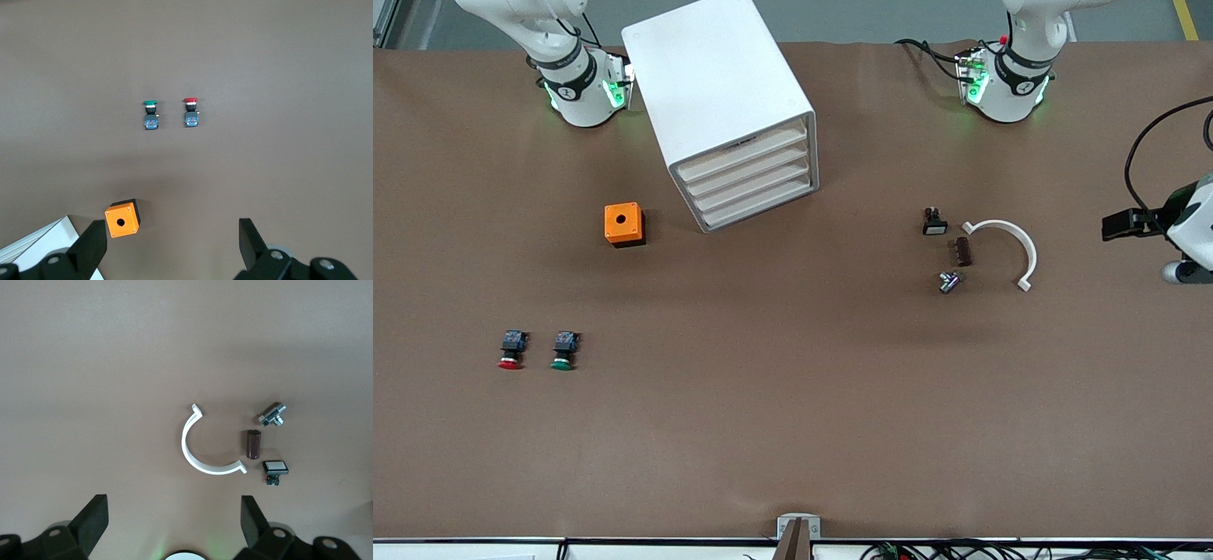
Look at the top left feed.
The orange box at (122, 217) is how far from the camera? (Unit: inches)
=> 24.4in
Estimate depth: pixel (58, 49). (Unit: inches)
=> 24.6in
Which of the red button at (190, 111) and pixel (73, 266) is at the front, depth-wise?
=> Pixel (73, 266)
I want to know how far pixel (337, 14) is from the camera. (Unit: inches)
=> 24.3in
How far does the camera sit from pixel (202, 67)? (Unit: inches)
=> 24.9in
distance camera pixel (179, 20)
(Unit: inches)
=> 24.3in
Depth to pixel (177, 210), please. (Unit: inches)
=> 26.8in
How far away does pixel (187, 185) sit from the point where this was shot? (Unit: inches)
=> 26.4in
